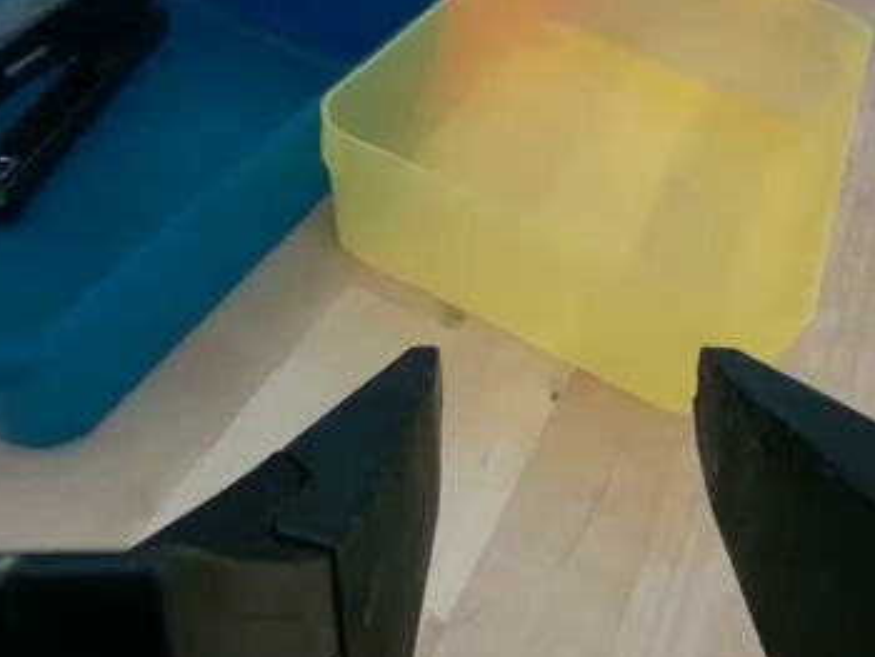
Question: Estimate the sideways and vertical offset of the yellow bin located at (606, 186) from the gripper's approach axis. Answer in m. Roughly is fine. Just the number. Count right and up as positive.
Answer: (0.05, -0.06)

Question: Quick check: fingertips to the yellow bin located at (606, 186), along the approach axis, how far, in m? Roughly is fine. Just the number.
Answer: 0.28

